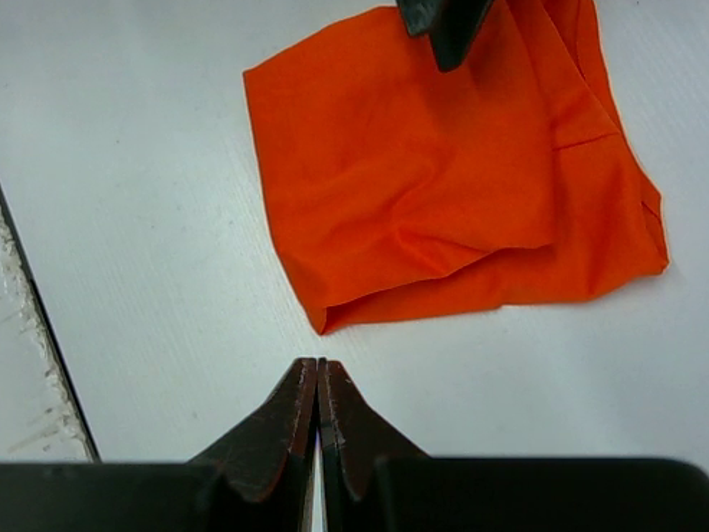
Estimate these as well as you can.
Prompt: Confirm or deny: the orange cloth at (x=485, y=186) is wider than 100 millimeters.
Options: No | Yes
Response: Yes

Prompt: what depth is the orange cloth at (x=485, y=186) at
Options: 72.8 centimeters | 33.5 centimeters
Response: 33.5 centimeters

